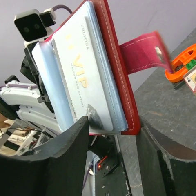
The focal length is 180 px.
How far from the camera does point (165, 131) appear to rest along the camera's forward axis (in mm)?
430

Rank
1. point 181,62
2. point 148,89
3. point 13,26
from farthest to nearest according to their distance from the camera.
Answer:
point 13,26 > point 148,89 > point 181,62

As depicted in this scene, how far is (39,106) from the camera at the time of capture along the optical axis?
54.4cm

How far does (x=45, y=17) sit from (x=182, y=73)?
0.385 metres

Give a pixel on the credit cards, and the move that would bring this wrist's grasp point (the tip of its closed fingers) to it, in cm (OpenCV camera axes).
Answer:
(80, 81), offset (-2.6, -3.0, -0.3)

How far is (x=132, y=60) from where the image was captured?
119 mm

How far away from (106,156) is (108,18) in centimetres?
51.2

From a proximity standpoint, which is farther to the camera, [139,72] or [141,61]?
[139,72]

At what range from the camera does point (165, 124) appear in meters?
0.449

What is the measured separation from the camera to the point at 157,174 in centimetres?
7.4

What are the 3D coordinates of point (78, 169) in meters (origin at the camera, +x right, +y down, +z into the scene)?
(-0.011, 0.041, 0.103)

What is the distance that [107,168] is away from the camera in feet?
1.707

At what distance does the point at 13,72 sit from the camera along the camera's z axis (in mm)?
805

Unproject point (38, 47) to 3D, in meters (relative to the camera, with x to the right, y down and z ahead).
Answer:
(-0.058, -0.050, 0.180)

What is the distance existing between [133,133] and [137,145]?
0.079ft

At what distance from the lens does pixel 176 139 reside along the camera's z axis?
38.2cm

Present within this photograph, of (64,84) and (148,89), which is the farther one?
(148,89)

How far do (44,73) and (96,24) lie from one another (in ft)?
0.294
